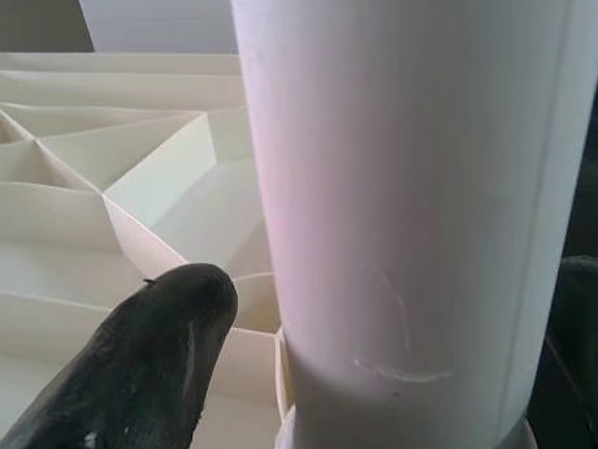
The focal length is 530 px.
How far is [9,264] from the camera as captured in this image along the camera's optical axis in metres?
0.267

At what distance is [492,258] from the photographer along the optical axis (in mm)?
55

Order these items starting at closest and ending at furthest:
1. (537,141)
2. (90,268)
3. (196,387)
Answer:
1. (537,141)
2. (196,387)
3. (90,268)

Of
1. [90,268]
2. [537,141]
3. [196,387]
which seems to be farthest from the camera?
[90,268]

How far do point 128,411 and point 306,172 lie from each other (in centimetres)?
3.6

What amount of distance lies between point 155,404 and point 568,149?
0.189 feet

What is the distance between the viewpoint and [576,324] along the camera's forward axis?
7.7 centimetres

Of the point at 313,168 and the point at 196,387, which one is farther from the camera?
the point at 196,387

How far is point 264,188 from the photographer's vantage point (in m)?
0.063

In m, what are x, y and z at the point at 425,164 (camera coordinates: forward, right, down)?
(0.050, 0.012, -0.006)

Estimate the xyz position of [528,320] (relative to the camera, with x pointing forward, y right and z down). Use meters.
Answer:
(0.061, 0.028, 0.012)

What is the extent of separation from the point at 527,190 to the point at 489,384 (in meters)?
0.025

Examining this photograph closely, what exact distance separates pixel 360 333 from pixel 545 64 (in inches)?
1.35

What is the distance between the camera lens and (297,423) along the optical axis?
0.080 m

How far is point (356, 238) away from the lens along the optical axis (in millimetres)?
55

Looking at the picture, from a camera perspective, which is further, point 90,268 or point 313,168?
point 90,268

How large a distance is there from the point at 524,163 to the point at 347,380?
0.111 ft

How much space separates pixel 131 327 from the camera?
7.2cm

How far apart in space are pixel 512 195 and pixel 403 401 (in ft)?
0.094

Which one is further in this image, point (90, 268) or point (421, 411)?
point (90, 268)

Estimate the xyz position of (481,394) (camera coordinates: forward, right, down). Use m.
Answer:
(0.063, 0.023, 0.021)

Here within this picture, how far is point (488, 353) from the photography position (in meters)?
0.060

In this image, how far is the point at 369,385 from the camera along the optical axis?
6.4 cm
